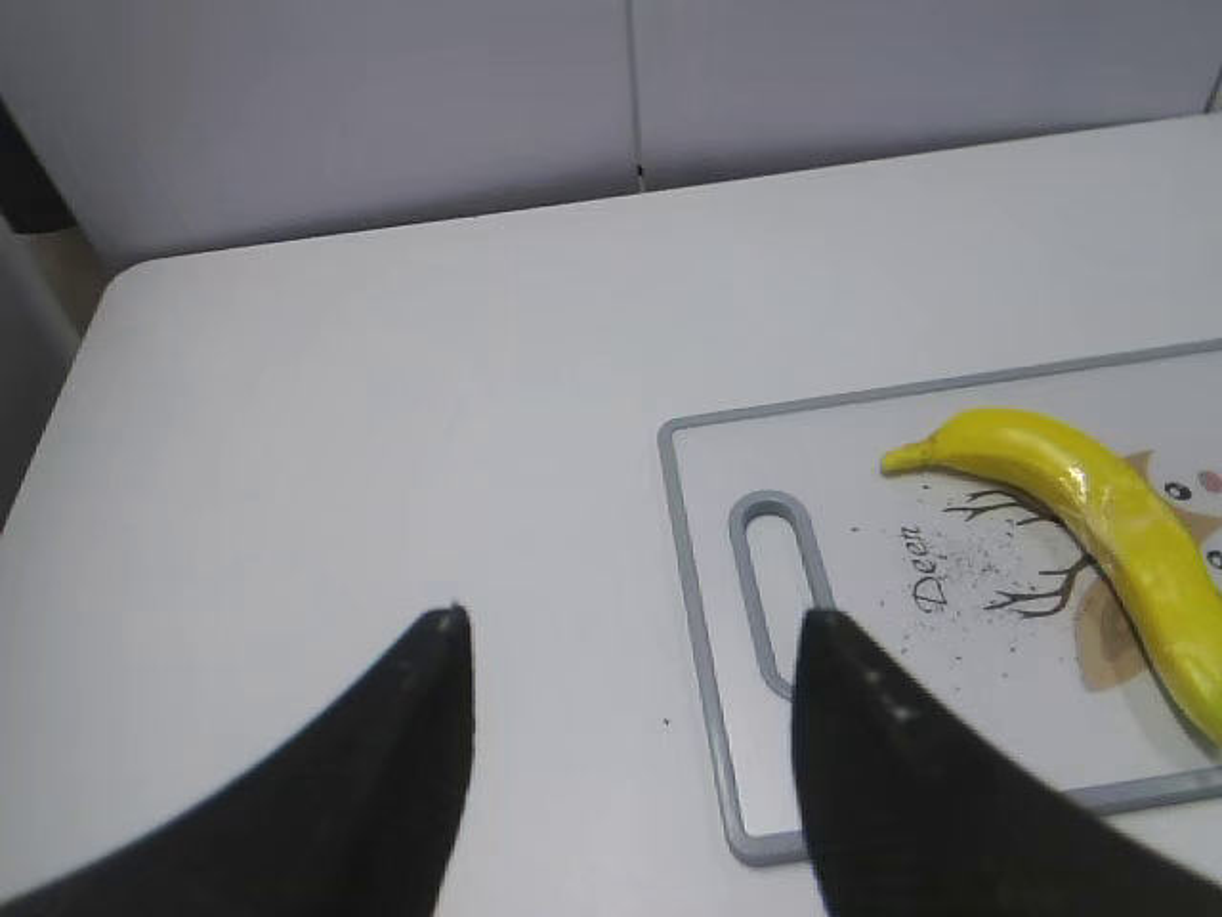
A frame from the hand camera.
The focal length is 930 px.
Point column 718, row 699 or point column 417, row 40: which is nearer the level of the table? point column 718, row 699
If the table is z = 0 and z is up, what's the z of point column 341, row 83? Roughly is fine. 10 cm
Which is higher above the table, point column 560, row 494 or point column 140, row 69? point column 140, row 69
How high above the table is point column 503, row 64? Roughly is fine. 10 cm
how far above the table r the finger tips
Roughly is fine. 28 cm
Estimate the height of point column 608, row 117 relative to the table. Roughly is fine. 5 cm
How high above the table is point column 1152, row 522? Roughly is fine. 3 cm
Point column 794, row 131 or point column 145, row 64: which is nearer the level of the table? point column 794, row 131
